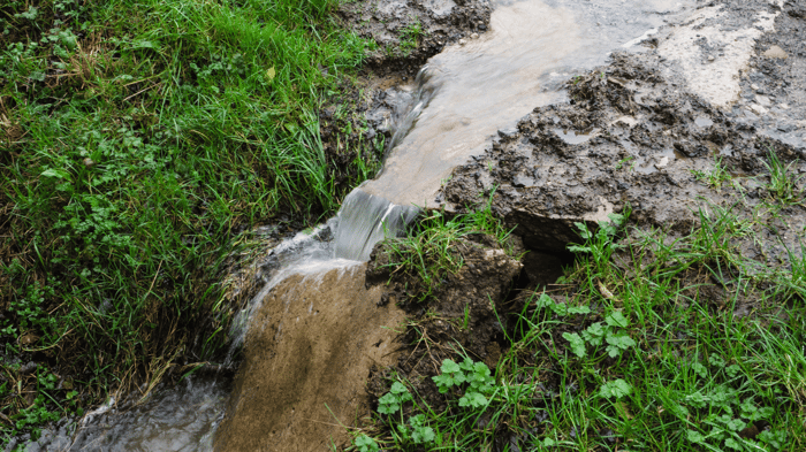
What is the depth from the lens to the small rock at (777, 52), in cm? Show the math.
Edges: (763, 53), (788, 54)
Real size across the view ≈ 17.4 cm
Size in pixels = √((788 − 763)² + (54 − 53)²) = 25 px
Focal length ≈ 480 px
Depth = focal length × real size / size in pixels = 480 × 17.4 / 25 = 334.1 cm
